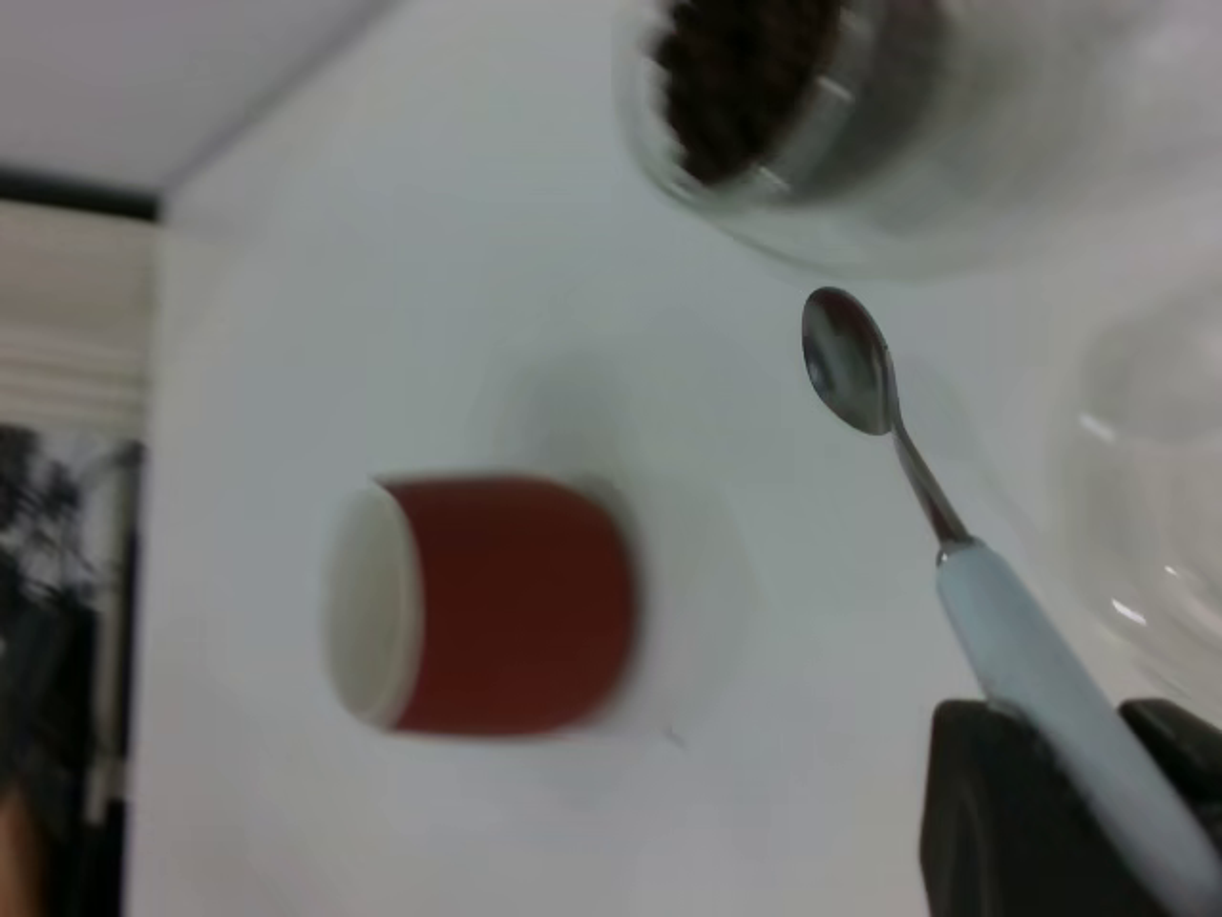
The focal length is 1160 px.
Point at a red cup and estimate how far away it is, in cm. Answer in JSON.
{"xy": [482, 616], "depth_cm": 36.8}
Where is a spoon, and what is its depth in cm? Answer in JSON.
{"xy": [1148, 841], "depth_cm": 11.3}
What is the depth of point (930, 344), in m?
0.32
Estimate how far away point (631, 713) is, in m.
0.41
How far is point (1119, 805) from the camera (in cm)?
11.2
